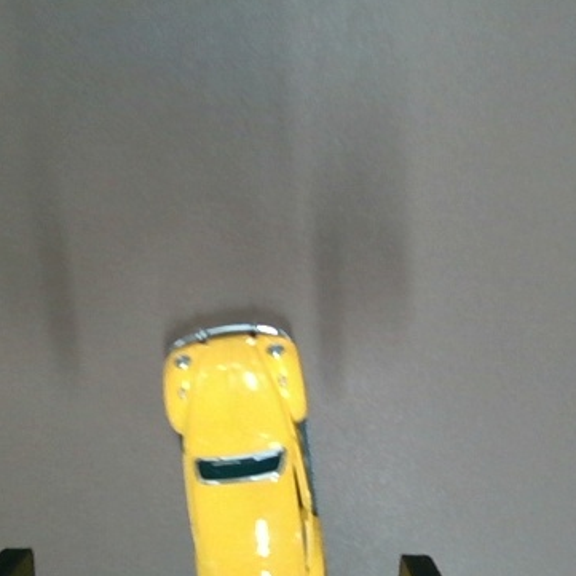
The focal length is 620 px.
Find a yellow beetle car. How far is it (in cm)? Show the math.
Location: (236, 404)
Opposite edges: (186, 485), (309, 467)
Size in pixels = sqrt((309 - 186)^2 + (485 - 467)^2) = 124 px
Actual size ≈ 4.2 cm
Distance from the camera = focal length * actual size / size in pixels = 620 * 4.2 / 124 = 21.0 cm
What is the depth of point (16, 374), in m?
0.226
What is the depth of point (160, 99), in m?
0.205
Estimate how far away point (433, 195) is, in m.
0.209
